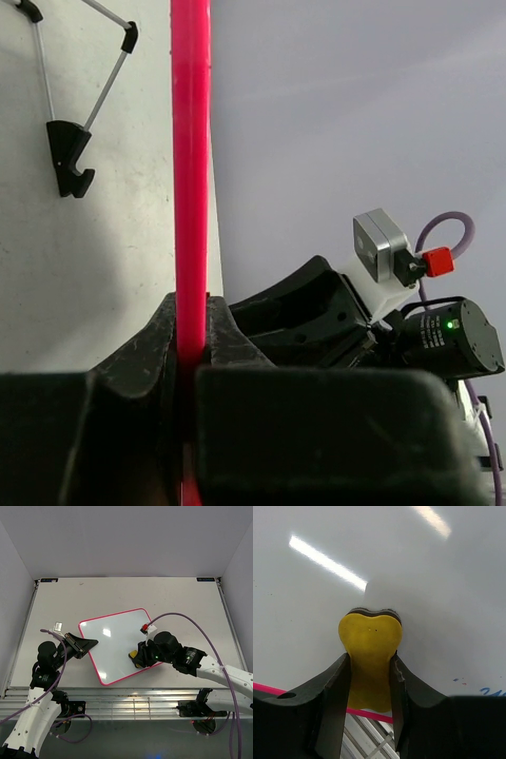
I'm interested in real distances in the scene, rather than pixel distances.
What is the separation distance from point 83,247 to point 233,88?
59.2 cm

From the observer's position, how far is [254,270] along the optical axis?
88.4cm

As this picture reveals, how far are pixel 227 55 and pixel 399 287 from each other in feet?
2.424

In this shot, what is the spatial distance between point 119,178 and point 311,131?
477 mm

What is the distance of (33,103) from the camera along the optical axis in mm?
355

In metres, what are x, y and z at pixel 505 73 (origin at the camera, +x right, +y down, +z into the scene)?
(0.442, -0.316, 0.767)

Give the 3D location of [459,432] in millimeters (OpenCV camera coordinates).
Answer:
(16, 14, 33)

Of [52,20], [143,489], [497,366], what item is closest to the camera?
[143,489]

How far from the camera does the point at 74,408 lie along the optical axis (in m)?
0.036

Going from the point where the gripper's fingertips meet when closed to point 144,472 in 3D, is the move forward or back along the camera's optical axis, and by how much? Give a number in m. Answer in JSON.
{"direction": "back", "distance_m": 0.085}

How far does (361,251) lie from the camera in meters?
0.326

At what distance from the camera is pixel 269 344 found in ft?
0.994

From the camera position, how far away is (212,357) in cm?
8.9

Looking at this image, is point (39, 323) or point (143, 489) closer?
point (143, 489)

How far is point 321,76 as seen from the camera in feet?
2.749

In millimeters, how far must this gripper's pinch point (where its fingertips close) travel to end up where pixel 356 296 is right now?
203

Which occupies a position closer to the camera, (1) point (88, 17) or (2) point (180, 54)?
(2) point (180, 54)

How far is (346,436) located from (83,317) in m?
0.415

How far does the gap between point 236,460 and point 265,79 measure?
0.911 m

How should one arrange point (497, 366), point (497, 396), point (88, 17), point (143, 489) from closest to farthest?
1. point (143, 489)
2. point (497, 366)
3. point (88, 17)
4. point (497, 396)

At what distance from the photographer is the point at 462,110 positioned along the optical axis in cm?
78.5

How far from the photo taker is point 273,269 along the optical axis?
2.870 ft

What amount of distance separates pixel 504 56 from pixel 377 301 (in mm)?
688

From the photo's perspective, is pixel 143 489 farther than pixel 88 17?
No

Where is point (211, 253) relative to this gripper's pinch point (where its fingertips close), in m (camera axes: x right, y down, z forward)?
(-0.062, -0.017, 0.643)

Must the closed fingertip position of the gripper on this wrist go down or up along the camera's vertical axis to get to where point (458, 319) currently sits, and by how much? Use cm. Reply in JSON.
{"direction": "down", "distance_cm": 3.2}

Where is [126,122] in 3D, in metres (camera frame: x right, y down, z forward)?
(-0.161, -0.166, 0.516)
